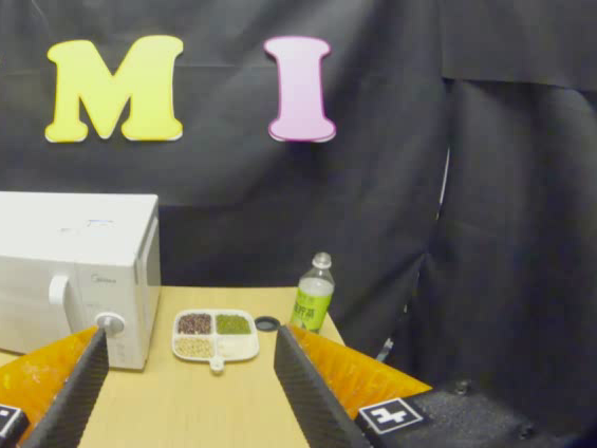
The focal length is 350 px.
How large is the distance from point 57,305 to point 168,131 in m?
0.58

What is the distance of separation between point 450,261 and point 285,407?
68.0 cm

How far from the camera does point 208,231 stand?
0.88 m

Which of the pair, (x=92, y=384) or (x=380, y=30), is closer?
(x=92, y=384)

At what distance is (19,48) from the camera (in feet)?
1.65

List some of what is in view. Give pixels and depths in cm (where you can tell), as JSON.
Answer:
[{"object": "tray", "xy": [216, 336], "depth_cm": 60.9}, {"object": "bottle", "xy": [310, 295], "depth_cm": 57.9}, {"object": "oven", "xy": [38, 274], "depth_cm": 35.4}, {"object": "small dark ring", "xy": [268, 323]}]

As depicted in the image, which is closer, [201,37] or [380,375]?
[380,375]

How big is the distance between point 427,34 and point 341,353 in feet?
3.42

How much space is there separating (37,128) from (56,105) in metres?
0.08

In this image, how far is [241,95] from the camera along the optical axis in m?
0.79

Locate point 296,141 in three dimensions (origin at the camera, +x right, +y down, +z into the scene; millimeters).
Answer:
(2, -239, 852)

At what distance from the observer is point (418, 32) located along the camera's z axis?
80.6cm

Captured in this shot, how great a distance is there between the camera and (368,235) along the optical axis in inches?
38.60

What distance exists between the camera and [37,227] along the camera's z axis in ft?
1.40

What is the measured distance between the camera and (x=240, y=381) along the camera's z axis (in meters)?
0.52

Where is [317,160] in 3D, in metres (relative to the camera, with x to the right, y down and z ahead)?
(0.056, -0.187, 0.879)

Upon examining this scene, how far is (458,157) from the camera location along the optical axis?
34.84 inches

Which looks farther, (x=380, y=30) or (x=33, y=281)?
(x=380, y=30)
